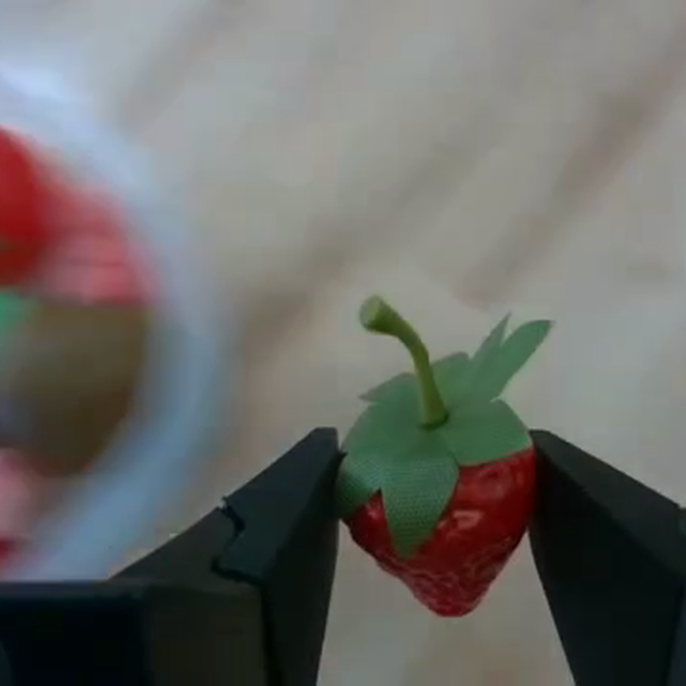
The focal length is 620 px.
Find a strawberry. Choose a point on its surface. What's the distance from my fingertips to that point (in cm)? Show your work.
Where the fingertips would meet: pixel (430, 456), depth ~ 11.0 cm
Strawberry: pixel (437, 473), depth ~ 8.9 cm
Ahead = object depth - fingertip depth = 8.9 - 11.0 = -2.1 cm
Right of the fingertips ~ -0.1 cm
Down from the fingertips ~ -0.1 cm
Distance = sqrt(ahead**2 + right**2 + down**2) = sqrt((-2.1)**2 + (-0.1)**2 + (-0.1)**2) = 2.1 cm
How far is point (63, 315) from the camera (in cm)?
18.8
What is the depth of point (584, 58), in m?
0.261
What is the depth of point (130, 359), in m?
0.182
